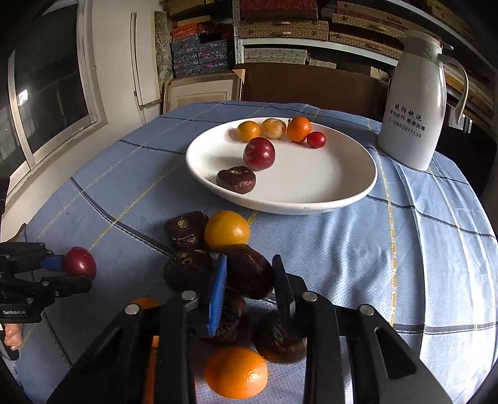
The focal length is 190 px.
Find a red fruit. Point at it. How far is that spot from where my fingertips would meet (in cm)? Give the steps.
Where the fingertips would meet: pixel (251, 264), depth ≈ 12.9 cm
Red fruit: pixel (260, 150), depth ≈ 22.1 cm
Forward = object depth − fingertip depth = 22.1 − 12.9 = 9.2 cm
Right of the fingertips ≈ 1.1 cm
Down from the fingertips ≈ -10.9 cm
Total distance = √(forward² + right² + down²) = √(9.2² + 1.1² + (-10.9)²) = 14.3 cm
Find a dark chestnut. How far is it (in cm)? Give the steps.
Pixel: (239, 180)
Edge pixels: (218, 172), (255, 184)
Apparent span = √((255 − 218)² + (184 − 172)²) = 39 px
Physical span ≈ 4.1 cm
Distance from the camera = focal length × physical span ÷ apparent span = 190 × 4.1 ÷ 39 = 20.0 cm
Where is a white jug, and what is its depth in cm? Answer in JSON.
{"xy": [398, 129], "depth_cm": 26.3}
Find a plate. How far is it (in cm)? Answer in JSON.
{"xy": [307, 180], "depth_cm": 23.1}
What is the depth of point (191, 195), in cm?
22.7
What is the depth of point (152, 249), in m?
0.170
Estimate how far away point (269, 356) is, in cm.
8.6
